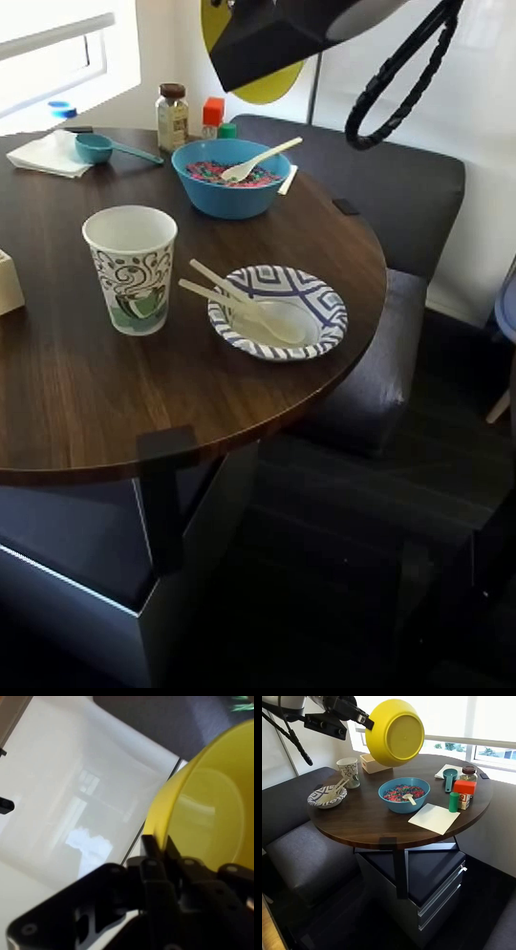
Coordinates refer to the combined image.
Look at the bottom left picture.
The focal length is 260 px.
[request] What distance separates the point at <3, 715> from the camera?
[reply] ~5.2 ft.
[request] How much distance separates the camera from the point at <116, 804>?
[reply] ~5.4 ft.
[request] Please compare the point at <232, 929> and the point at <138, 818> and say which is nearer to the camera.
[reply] The point at <232, 929>.
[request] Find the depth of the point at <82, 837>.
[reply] ~5.3 ft.
